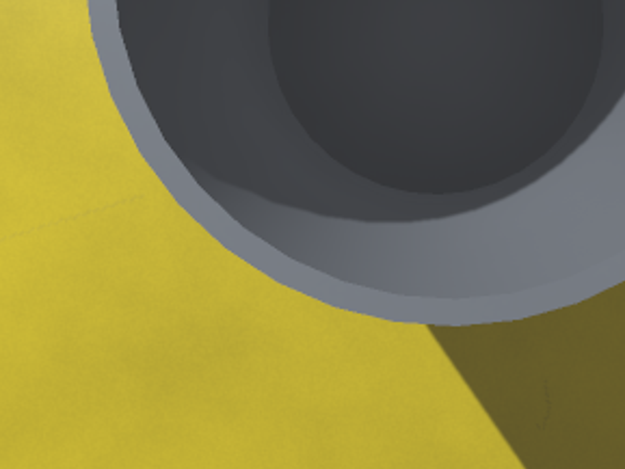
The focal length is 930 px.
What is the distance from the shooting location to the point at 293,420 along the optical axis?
215mm

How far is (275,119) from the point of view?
175 mm

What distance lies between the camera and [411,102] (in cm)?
19.7

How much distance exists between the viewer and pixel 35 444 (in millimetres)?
223

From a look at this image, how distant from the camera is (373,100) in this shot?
19.8cm

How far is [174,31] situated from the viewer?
12.2 centimetres

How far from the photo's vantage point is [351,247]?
122 millimetres

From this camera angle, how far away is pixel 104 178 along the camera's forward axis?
0.211m
